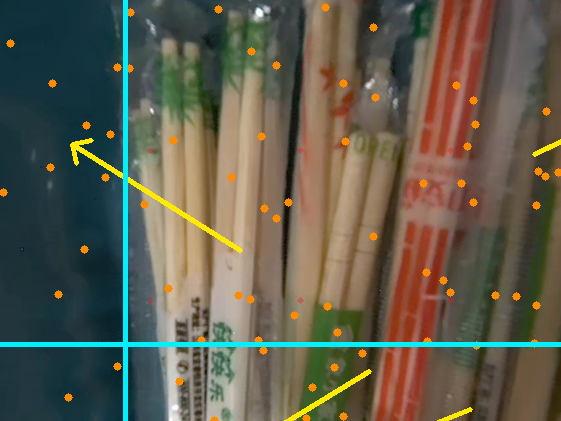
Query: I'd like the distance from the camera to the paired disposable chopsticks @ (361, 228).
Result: roughly 0.105 m
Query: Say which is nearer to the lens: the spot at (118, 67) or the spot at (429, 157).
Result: the spot at (429, 157)
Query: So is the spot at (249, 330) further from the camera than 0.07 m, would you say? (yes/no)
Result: yes
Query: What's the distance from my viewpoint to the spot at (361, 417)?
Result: roughly 0.112 m
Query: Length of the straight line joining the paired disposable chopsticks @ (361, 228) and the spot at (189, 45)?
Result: roughly 0.054 m
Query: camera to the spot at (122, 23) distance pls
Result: roughly 0.107 m
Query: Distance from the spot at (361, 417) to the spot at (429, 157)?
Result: roughly 0.058 m
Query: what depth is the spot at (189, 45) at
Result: roughly 0.116 m
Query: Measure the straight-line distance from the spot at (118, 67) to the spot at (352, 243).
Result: roughly 0.066 m
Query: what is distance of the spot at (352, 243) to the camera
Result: roughly 0.105 m
